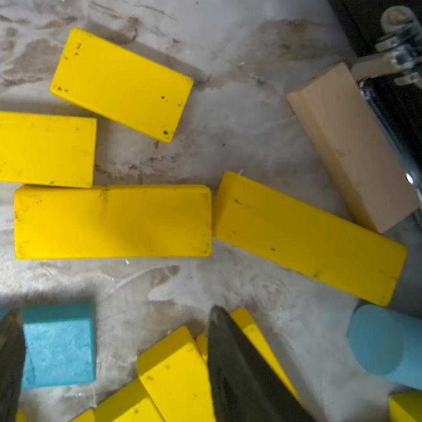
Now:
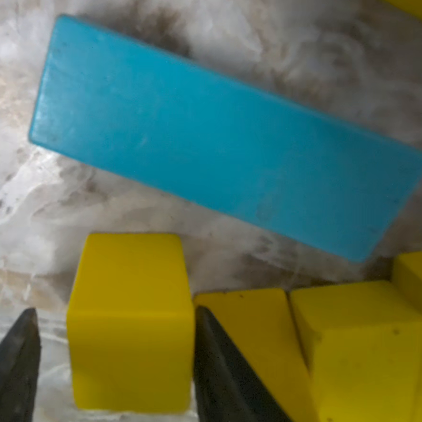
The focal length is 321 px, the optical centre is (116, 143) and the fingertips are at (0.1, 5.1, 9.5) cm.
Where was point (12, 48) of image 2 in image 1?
out of view
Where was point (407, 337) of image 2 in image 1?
[144, 411]
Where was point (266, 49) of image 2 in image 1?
[12, 289]
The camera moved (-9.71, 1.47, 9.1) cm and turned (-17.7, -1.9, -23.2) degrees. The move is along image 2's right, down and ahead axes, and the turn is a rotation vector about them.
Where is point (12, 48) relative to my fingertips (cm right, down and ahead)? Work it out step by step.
Match in image 1: out of view, so can't triangulate
Depth by eye ≈ 8.6 cm
Right of the camera ≈ -2.8 cm
Down from the camera ≈ -2.3 cm
From the fingertips = (right, down, depth) - fingertips = (-2.8, -2.3, 8.6) - (0.1, 5.1, 9.5) = (-2.9, -7.4, -0.9) cm
If I closed now, would that point be between the fingertips? no
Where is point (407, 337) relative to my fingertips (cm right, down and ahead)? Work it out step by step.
Match in image 1: (144, 411)
Lens distortion: small
With the camera's turn undone = (144, 411) rotated by (17.7, 1.9, 23.2) degrees = (77, 269)
Shift in x = 77 - 407 = -330 px
Pixels from centre = 77 - 116 = -39 px
Depth = (focal length × move right - pixels from centre × move ahead) / shift = (321 × (-9.71) - (-39) × 9.1) / (-330) = (-3116.91 - (-354.9)) / (-330) = -2762.01 / (-330) = 8.4 cm
Right of the camera ≈ 7.6 cm
Down from the camera ≈ 4.7 cm
From the fingertips = (right, down, depth) - fingertips = (7.6, 4.7, 8.4) - (0.1, 5.1, 9.5) = (7.5, -0.4, -1.1) cm
If I closed now, would that point be between the fingertips? no
